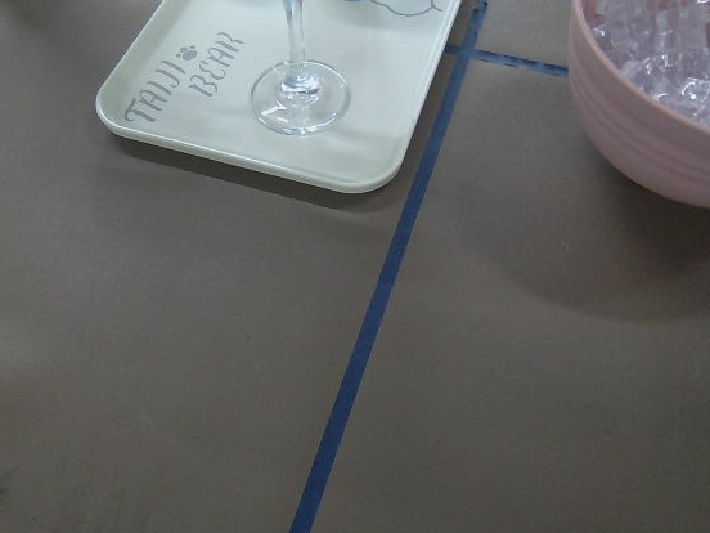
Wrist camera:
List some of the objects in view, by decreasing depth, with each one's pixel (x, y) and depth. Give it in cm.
white tray: [184, 84], 43.9 cm
blue tape strip: [560, 71], 43.1 cm
clear wine glass: [297, 95], 42.0 cm
clear ice cube: [648, 75], 34.6 cm
clear ice cube: [614, 39], 34.5 cm

